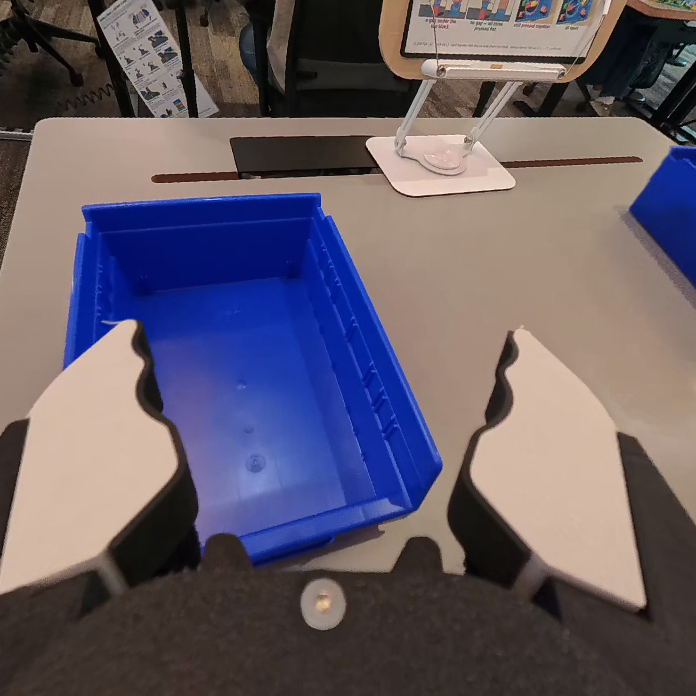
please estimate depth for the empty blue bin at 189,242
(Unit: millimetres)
363 millimetres
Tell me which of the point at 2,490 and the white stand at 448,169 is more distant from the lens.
the white stand at 448,169
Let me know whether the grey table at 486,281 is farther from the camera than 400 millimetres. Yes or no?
yes
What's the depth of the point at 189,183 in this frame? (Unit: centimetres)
50.7 centimetres
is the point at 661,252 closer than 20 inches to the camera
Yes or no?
no
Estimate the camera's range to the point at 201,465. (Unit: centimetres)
30.6 centimetres
